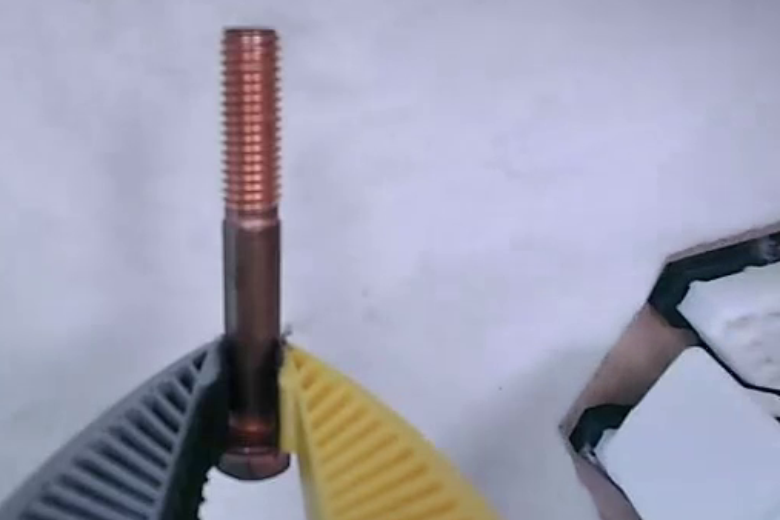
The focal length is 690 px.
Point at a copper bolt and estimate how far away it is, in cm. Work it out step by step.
Location: (251, 219)
Endpoints: (253, 28), (253, 480)
Size in pixels = 480 - 28 = 452 px
Actual size ~ 7.7 cm
Depth = focal length * actual size / size in pixels = 690 * 7.7 / 452 = 11.8 cm
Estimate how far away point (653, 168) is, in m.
0.185
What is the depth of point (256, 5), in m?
0.164
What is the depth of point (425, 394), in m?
0.211
